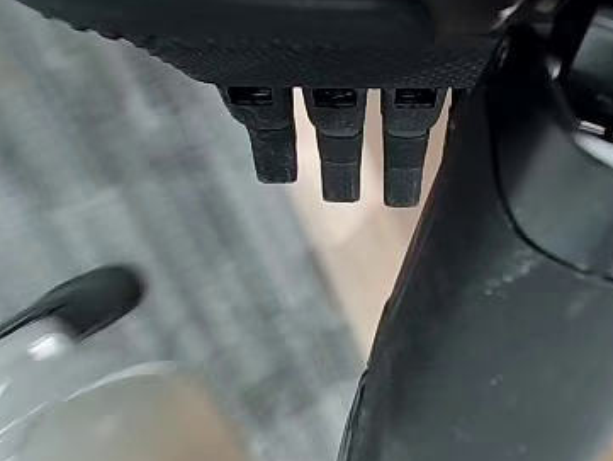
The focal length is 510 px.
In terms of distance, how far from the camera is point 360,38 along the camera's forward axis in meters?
0.062

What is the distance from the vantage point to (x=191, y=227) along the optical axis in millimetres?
634

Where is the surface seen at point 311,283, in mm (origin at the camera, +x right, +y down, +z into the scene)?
(9, 69, 699)

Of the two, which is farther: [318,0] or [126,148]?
[126,148]

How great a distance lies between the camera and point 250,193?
65.7 centimetres

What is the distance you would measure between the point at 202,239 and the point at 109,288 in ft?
0.463

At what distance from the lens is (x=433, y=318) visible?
69mm

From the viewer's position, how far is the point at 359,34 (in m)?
0.060

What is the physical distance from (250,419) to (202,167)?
31.8 centimetres

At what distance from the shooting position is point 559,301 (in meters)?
0.057

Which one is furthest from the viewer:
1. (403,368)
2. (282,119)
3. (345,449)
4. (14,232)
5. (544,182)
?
(14,232)

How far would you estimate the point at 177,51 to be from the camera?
0.089 meters

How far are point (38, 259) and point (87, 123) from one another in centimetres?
15.0

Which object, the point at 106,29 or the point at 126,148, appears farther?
the point at 126,148

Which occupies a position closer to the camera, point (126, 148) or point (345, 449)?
point (345, 449)

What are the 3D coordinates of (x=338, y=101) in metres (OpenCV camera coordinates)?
(0.008, -0.033, 0.131)

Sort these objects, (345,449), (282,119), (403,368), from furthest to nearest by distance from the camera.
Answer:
1. (282,119)
2. (345,449)
3. (403,368)

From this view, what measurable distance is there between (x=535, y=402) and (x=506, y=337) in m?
0.012

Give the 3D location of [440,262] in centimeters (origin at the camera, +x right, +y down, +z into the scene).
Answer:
(1.8, 0.4, 6.6)

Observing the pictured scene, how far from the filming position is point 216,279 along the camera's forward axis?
0.651m

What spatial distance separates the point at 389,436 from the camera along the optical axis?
0.087 metres

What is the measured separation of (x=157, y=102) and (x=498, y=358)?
0.600 metres

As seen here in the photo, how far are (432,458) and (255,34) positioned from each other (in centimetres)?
6.9
